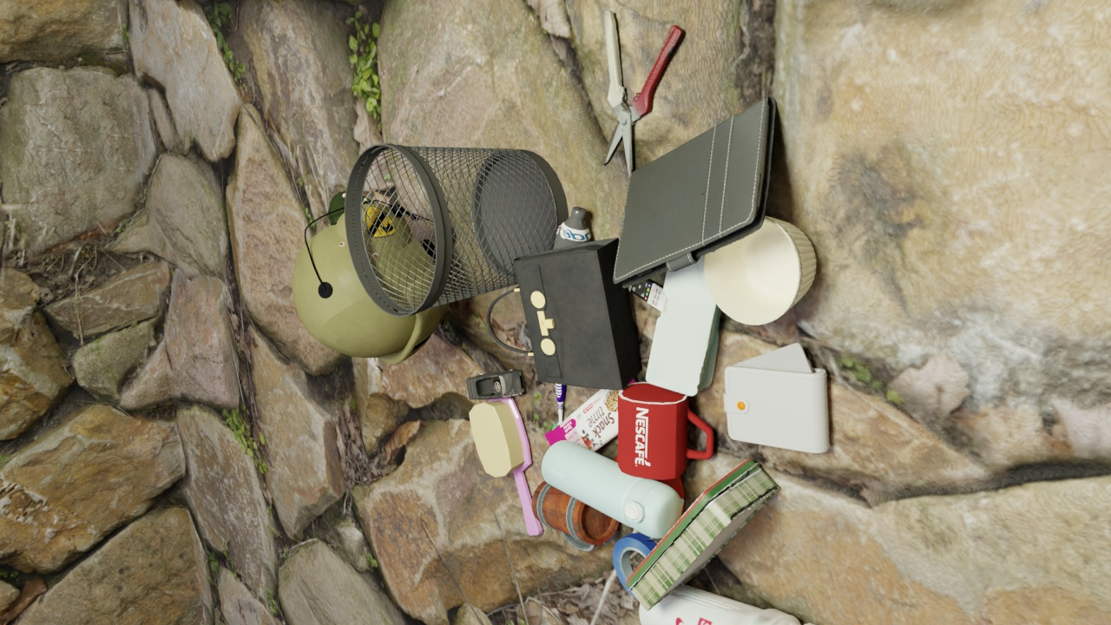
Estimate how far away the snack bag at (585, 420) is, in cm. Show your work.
Edges: (552, 444), (618, 390)
Real size parallel to the image plane: about 11.7 cm
Apparent size = sqrt((618 - 552)^2 + (444 - 390)^2) = 85 px
Focal length: about 800 px
Distance = focal length * real size / apparent size = 800 * 11.7 / 85 = 110.1 cm
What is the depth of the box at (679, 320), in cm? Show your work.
Edges: (702, 259), (675, 392)
Real size parallel to the image plane: about 15.6 cm
Apparent size = sqrt((702 - 675)^2 + (392 - 259)^2) = 136 px
Distance = focal length * real size / apparent size = 800 * 15.6 / 136 = 91.8 cm
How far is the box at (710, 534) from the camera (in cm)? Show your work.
Edges: (761, 466), (636, 599)
Real size parallel to the image plane: about 21.4 cm
Apparent size = sqrt((761 - 636)^2 + (599 - 466)^2) = 183 px
Distance = focal length * real size / apparent size = 800 * 21.4 / 183 = 93.6 cm
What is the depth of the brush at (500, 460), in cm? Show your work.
Edges: (489, 400), (529, 535)
Real size parallel to the image plane: about 22.1 cm
Apparent size = sqrt((529 - 489)^2 + (535 - 400)^2) = 141 px
Distance = focal length * real size / apparent size = 800 * 22.1 / 141 = 125.4 cm
